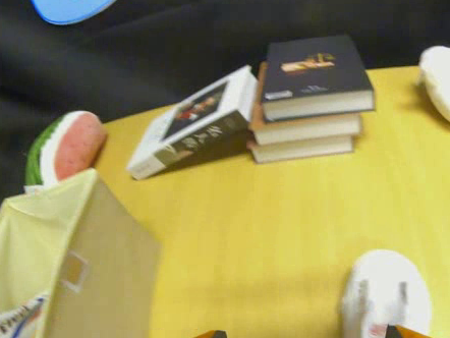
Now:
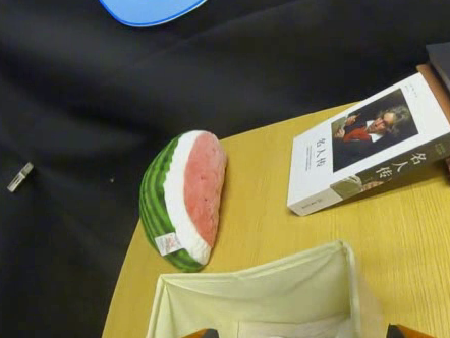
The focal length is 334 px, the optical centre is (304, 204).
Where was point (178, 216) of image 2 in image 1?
[47, 173]
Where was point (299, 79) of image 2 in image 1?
[175, 73]
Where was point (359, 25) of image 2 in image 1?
[229, 28]
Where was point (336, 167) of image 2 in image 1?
[162, 139]
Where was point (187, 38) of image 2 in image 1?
[92, 35]
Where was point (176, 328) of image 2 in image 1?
[10, 244]
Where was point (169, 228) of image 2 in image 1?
[39, 181]
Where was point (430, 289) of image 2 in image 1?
[205, 239]
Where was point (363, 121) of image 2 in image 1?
[194, 105]
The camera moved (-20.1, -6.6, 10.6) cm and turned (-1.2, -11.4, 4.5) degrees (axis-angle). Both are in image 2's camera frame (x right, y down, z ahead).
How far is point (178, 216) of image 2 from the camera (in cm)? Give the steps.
In image 1: (47, 173)
Lens distortion: too large to triangulate
Estimated depth ≈ 50.4 cm
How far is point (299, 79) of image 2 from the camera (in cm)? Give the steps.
In image 1: (175, 73)
Lens distortion: too large to triangulate
Estimated depth ≈ 71.5 cm
